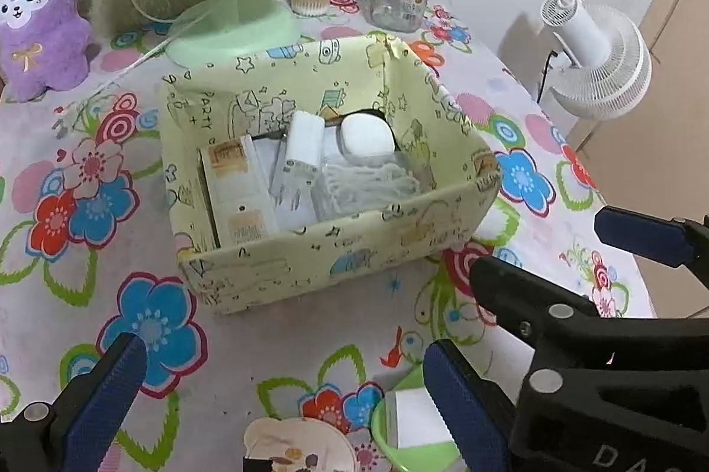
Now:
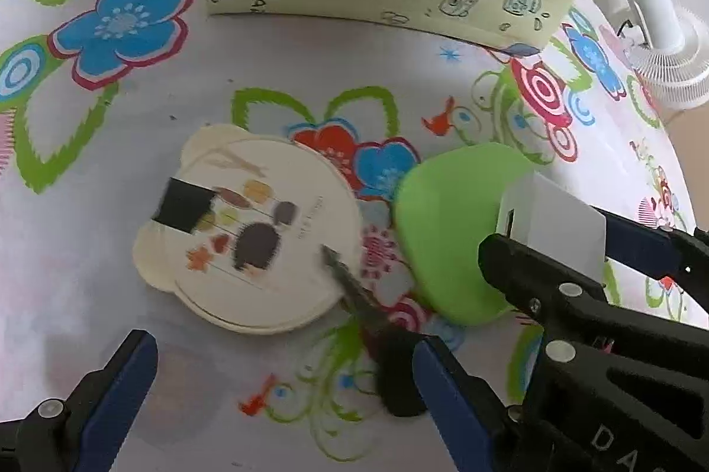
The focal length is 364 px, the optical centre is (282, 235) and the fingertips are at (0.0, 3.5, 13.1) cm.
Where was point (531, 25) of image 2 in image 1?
[455, 239]
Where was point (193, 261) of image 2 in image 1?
out of view
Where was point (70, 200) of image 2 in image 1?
out of view
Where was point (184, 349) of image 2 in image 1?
out of view
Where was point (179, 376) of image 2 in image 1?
out of view
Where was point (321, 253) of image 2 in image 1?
out of view
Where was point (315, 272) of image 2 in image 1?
out of view
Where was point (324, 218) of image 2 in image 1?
[332, 456]
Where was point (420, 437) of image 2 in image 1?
out of view
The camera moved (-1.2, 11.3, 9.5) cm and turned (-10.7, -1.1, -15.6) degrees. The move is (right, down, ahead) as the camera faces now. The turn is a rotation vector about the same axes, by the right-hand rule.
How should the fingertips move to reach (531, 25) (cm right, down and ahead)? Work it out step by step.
Match in image 1: (455, 239)
Lens distortion: too large to triangulate
Depth by eye ≈ 14.5 cm
Right of the camera ≈ 14.2 cm
Down from the camera ≈ -12.0 cm
From the fingertips = (right, down, depth) - fingertips = (14.2, -12.0, 14.5) - (0.0, 3.5, 13.1) = (14.2, -15.5, 1.4) cm
Would closing now pinch that exact spot? no
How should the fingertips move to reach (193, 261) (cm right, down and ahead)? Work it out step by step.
Match in image 1: out of view, so can't triangulate
Depth by eye ≈ 12.1 cm
Right of the camera = (x - centre x) * depth / focal length = (193 - 282) * 12.1 / 364 = -3.0 cm
Down from the camera = (y - centre y) * depth / focal length = (261 - 235) * 12.1 / 364 = 0.9 cm
From the fingertips = (right, down, depth) - fingertips = (-3.0, 0.9, 12.1) - (0.0, 3.5, 13.1) = (-3.0, -2.6, -1.0) cm
Would closing now pinch that exact spot? no
